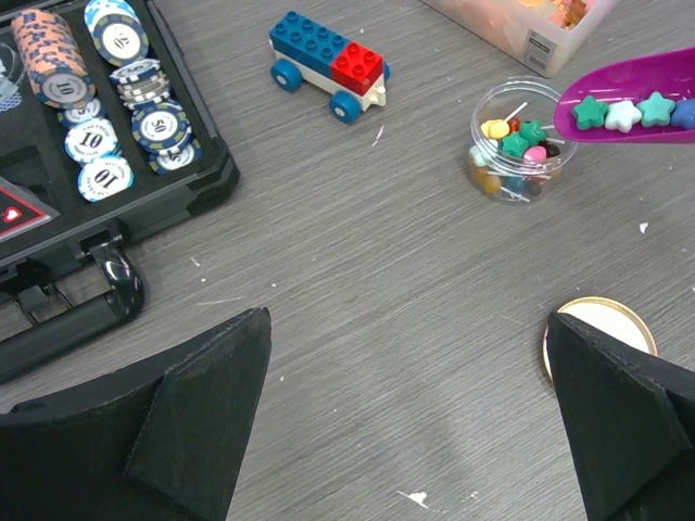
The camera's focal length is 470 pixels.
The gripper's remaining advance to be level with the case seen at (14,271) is 0.116m.
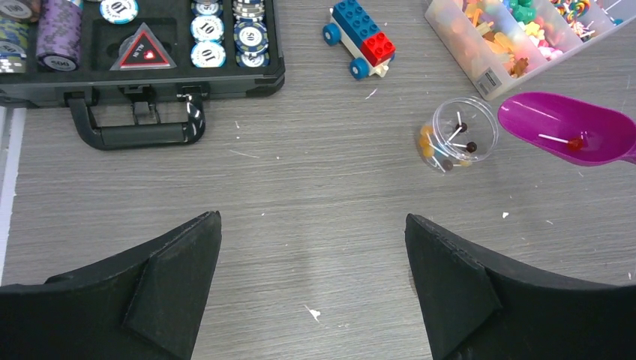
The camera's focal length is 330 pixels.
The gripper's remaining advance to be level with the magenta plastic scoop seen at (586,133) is 0.165m.
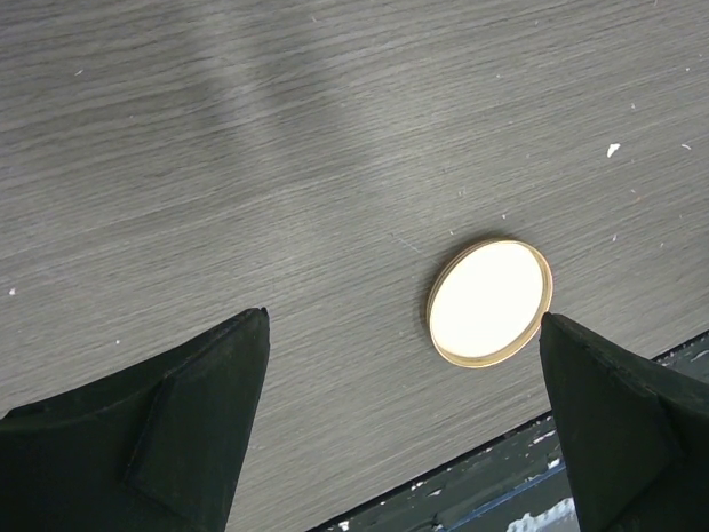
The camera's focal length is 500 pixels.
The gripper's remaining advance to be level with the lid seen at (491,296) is 0.096m.
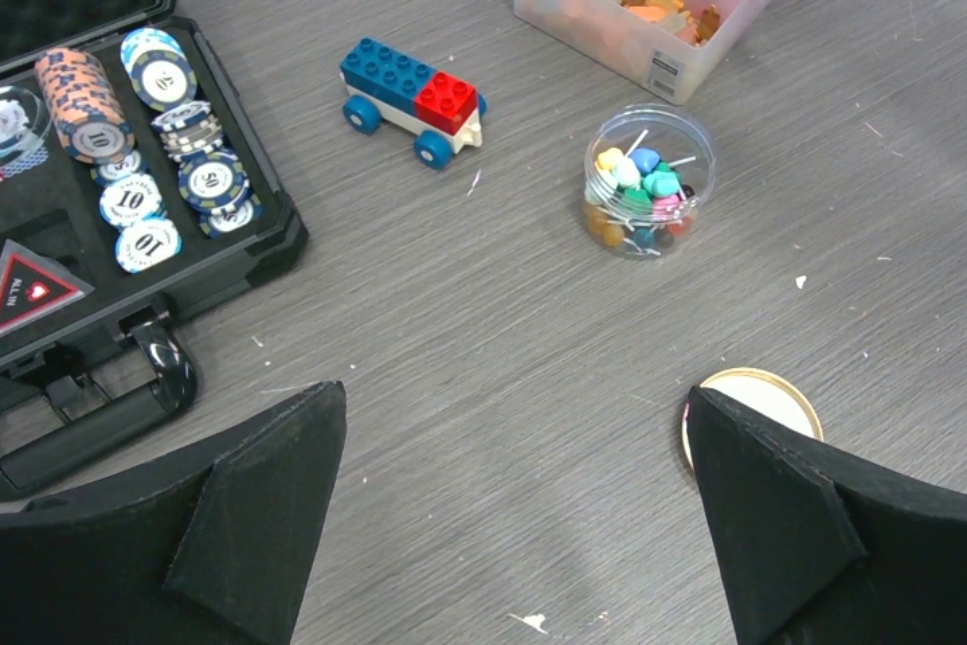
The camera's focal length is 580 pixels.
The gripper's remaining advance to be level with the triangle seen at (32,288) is 0.152m.
